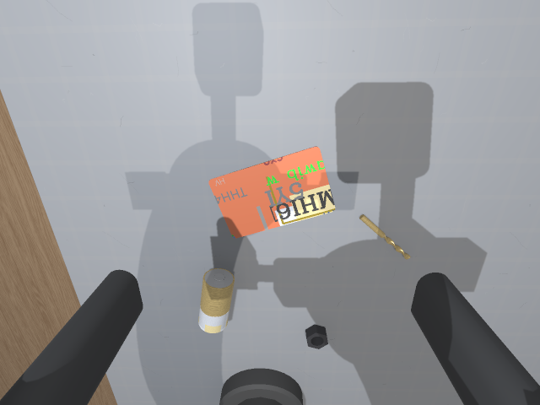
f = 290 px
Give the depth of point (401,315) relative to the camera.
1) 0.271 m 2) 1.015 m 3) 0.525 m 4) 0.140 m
1
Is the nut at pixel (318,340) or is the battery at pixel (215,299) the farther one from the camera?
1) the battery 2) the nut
2
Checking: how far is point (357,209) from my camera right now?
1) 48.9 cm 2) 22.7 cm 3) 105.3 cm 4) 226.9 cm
2
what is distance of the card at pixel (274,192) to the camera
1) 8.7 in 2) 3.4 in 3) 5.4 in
1
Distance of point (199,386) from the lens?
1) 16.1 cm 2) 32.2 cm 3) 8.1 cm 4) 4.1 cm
2
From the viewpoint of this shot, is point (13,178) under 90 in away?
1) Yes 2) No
1
